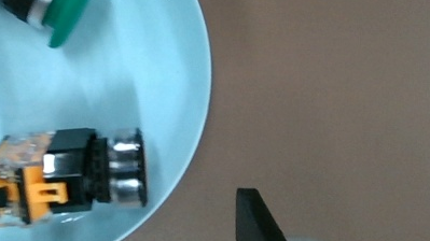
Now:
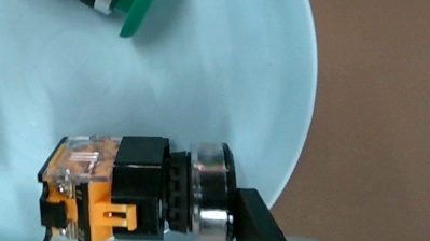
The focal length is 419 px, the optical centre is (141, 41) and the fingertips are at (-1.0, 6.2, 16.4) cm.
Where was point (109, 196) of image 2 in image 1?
[42, 177]
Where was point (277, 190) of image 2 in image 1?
[184, 165]
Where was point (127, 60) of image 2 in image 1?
[59, 66]
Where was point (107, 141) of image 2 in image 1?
[43, 135]
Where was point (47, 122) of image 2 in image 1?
out of view
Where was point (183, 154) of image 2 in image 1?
[103, 139]
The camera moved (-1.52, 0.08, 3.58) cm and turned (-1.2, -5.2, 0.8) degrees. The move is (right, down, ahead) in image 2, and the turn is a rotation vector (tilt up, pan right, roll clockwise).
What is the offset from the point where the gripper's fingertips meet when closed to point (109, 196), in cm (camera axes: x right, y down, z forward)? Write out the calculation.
Same point in image 1: (42, 177)
Lens distortion: small
Corrected for the turn = (42, 177) rotated by (1.2, 5.2, -0.8) degrees = (84, 166)
Disparity in y = 166 - 196 = -30 px
Pixels from centre = 166 - 41 = 125 px
Depth = (focal length × move down - pixels from centre × move ahead) / disparity = (419 × 0.08 - 125 × 3.58) / (-30) = (33.52 - 447.5) / (-30) = -413.98 / (-30) = 13.8 cm
Right of the camera = (x - centre x) × depth / focal length = (109 - 141) × 13.8 / 419 = -1.1 cm
Down from the camera = (y - centre y) × depth / focal length = (196 - 41) × 13.8 / 419 = 5.1 cm
Offset = (right, down, depth) - fingertips = (-1.1, 5.1, 13.8) - (-1.0, 6.2, 16.4) = (-0.1, -1.1, -2.6) cm
Is that point where the fingertips would close? maybe
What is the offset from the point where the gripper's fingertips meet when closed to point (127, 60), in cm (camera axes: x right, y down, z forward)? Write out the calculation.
Same point in image 1: (59, 66)
Lens distortion: small
Corrected for the turn = (59, 66) rotated by (1.2, 5.2, -0.8) degrees = (98, 58)
Disparity in x = 98 - 127 = -29 px
Pixels from centre = 98 - 141 = -43 px
Depth = (focal length × move right - pixels from centre × move ahead) / disparity = (419 × (-1.52) - (-43) × 3.58) / (-29) = (-636.88 - (-153.94)) / (-29) = -482.94 / (-29) = 16.7 cm
Right of the camera = (x - centre x) × depth / focal length = (127 - 141) × 16.7 / 419 = -0.6 cm
Down from the camera = (y - centre y) × depth / focal length = (60 - 41) × 16.7 / 419 = 0.8 cm
Offset = (right, down, depth) - fingertips = (-0.6, 0.8, 16.7) - (-1.0, 6.2, 16.4) = (0.4, -5.4, 0.3) cm
Is that point where the fingertips would close? no
